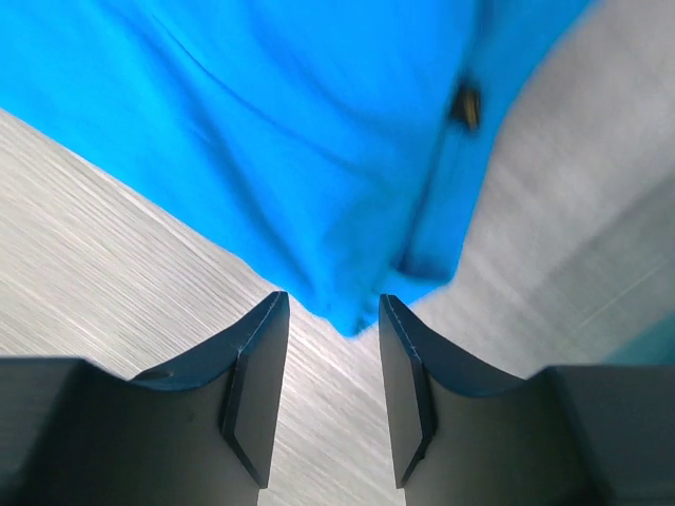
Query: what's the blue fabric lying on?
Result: a light grey wood-grain surface
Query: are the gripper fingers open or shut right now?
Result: They're open, with a gap between the tips.
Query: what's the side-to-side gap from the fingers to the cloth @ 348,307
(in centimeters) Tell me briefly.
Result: Estimate: 0.7 centimeters right.
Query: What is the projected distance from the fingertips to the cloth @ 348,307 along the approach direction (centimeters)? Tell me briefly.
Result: 2.5 centimeters along the approach axis.
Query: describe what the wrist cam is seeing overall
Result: A bright blue piece of fabric lies on a light grey, wood-grain surface, with a small dark spot near its right side. Two dark gripper fingers reach in from the bottom edge, close to the fabric's lower corner. There's a blurry teal patch at the right edge.
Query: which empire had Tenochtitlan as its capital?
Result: the Aztec Empire
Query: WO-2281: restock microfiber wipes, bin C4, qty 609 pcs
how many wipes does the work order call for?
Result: It calls for 609 pcs.
